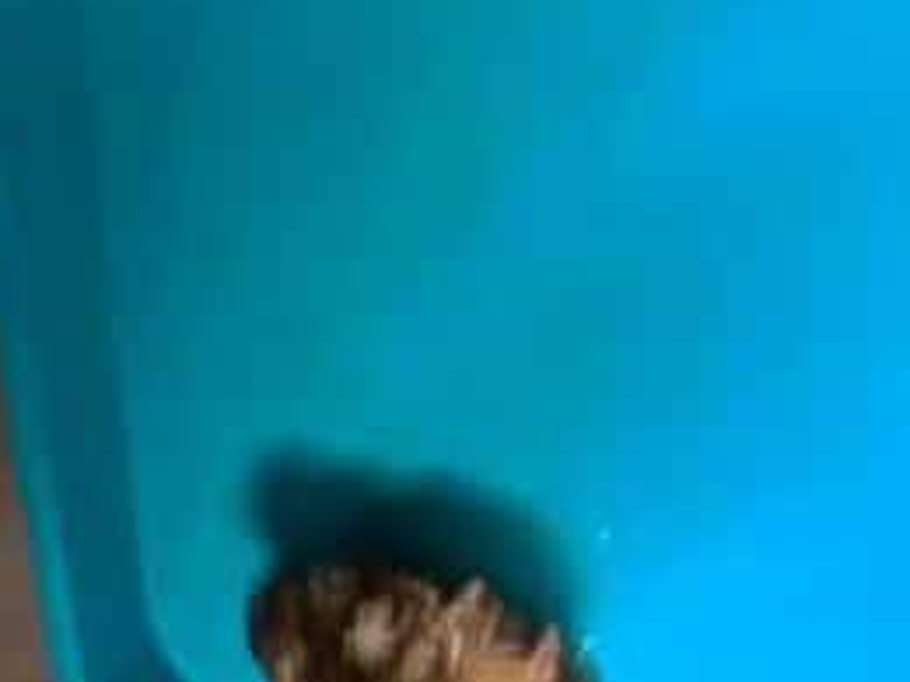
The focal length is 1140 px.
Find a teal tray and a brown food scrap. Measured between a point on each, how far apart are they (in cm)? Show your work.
Teal tray: at (764, 239), depth ≈ 17.4 cm
Brown food scrap: at (390, 652), depth ≈ 18.2 cm
Offset in the image plane ≈ 8.6 cm
Depth offset = 18.2 - 17.4 = 0.8 cm
Distance = sqrt(offset in the image plane^2 + depth offset^2) = sqrt(8.6^2 + 0.8^2) = 8.6 cm
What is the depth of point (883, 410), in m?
0.19
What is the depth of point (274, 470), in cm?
19.5
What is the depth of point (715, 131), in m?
0.17
